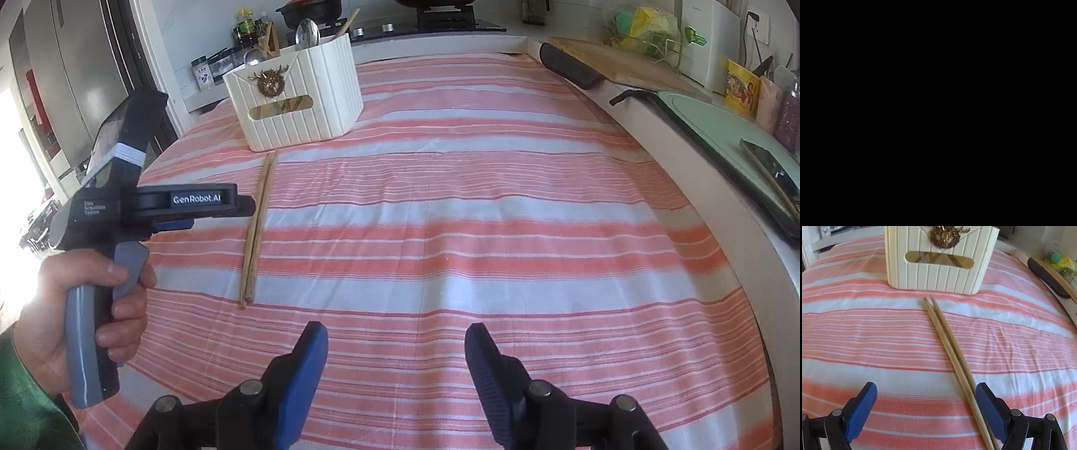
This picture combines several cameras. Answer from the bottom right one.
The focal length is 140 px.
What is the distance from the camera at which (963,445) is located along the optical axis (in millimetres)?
93

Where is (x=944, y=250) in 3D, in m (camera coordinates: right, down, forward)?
(0.009, -0.116, 0.158)

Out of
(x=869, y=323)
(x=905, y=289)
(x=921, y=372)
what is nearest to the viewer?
(x=921, y=372)

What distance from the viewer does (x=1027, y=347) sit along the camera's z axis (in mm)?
178

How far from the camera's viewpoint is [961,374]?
0.131 meters

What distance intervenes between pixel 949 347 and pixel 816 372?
0.506ft

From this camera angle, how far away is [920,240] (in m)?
0.144

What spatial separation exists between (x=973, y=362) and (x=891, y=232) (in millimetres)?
190

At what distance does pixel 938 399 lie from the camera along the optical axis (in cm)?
11.7

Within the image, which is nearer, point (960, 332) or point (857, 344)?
point (857, 344)

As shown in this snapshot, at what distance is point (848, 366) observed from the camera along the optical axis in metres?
0.118

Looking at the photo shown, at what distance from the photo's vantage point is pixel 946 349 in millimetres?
147

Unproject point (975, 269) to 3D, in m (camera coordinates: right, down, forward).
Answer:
(0.055, -0.101, 0.183)

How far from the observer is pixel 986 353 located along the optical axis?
15.8cm

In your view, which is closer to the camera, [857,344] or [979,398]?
[979,398]

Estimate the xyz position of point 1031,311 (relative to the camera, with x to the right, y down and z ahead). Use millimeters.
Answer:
(195, -59, 241)

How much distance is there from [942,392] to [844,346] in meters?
0.119

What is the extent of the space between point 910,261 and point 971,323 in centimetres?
12.0

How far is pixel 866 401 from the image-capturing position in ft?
0.264

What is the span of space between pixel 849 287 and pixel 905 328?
0.143m

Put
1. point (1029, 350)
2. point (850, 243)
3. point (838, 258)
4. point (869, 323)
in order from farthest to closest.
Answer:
point (850, 243)
point (838, 258)
point (1029, 350)
point (869, 323)

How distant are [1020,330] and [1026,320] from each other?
0.042 metres

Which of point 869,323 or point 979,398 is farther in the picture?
point 869,323
